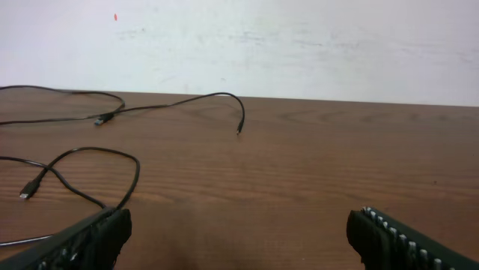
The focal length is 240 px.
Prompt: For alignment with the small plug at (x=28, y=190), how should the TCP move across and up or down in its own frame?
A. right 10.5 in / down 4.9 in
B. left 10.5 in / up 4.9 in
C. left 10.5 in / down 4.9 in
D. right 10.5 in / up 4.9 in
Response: C.

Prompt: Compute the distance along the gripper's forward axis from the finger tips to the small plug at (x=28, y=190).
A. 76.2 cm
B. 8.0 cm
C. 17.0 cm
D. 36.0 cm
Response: C.

